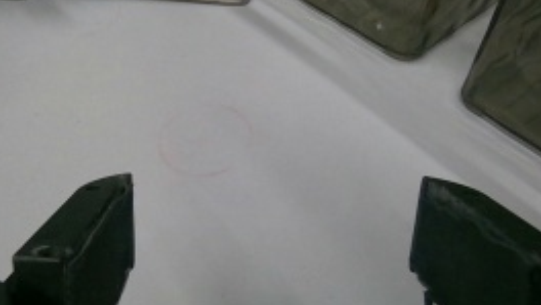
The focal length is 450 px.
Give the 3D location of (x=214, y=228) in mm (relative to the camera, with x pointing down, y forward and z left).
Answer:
(28, 161, 21)

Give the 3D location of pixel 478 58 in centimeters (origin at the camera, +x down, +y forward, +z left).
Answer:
(-3.6, 18.0, -7.9)

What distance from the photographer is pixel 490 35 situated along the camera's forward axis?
0.559 feet

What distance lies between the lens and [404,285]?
0.147 metres

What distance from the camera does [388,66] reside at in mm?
211

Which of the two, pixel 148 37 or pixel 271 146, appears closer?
pixel 271 146

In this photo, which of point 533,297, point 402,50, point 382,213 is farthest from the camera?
point 402,50

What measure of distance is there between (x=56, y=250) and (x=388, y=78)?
0.172 m

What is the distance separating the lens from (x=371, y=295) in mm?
145

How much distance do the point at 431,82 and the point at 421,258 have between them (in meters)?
0.125

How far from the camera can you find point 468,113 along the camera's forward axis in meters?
0.192

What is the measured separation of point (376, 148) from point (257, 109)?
53 mm

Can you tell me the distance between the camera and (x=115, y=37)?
9.12 inches

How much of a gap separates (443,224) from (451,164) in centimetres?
9.4

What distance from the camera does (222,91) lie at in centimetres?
20.4

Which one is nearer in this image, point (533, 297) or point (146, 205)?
point (533, 297)

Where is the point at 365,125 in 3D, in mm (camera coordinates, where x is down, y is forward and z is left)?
(-11, 189, -39)

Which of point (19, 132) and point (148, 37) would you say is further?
point (148, 37)

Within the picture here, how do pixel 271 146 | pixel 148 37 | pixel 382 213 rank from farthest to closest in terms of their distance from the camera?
pixel 148 37 → pixel 271 146 → pixel 382 213

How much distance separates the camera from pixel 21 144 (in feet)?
0.618

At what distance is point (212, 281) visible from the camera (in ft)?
0.487

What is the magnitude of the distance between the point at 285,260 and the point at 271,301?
0.015 meters

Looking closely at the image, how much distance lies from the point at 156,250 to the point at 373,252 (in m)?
0.076
